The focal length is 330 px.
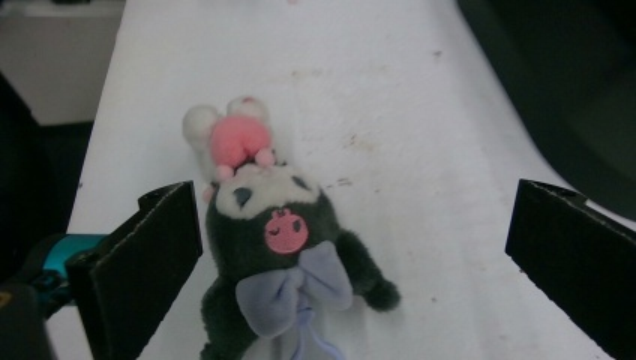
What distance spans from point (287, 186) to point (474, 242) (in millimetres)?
120

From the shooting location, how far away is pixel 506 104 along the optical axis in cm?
24.4

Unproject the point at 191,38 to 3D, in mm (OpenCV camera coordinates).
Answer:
(-103, -115, 265)

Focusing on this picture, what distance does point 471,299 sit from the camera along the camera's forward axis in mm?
175

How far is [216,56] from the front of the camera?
256 millimetres

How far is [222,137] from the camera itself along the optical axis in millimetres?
159

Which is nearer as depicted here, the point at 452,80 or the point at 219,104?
the point at 219,104

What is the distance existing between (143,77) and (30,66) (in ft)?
3.814

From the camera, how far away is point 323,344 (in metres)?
0.160

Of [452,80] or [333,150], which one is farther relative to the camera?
[452,80]

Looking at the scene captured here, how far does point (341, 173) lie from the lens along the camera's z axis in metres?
0.210

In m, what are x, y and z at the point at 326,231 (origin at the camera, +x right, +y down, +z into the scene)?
(0.004, 0.023, 0.144)

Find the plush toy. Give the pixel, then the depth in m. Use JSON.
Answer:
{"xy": [273, 248], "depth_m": 0.134}

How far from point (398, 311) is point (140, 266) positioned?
0.139 m

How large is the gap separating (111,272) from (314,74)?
21.7cm

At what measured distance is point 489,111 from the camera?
24.0 cm

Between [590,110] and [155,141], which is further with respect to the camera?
[590,110]

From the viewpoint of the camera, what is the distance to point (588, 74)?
0.859ft
